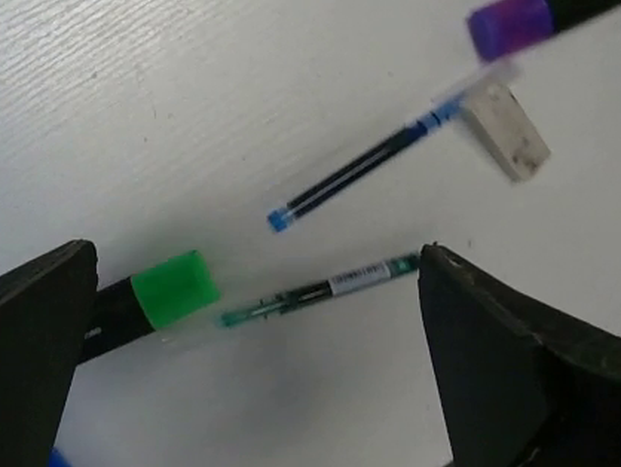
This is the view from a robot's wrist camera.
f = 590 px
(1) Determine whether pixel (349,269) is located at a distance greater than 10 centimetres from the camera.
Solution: yes
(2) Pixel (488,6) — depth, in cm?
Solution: I'd say 26.8 centimetres.
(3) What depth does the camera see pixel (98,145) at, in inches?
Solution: Close to 9.8 inches.
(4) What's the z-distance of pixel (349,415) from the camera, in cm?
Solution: About 30.8 centimetres.
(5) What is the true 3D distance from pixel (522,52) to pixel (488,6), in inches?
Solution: Estimated: 1.3 inches.
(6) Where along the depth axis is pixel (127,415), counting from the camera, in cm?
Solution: It's about 27.8 centimetres away.
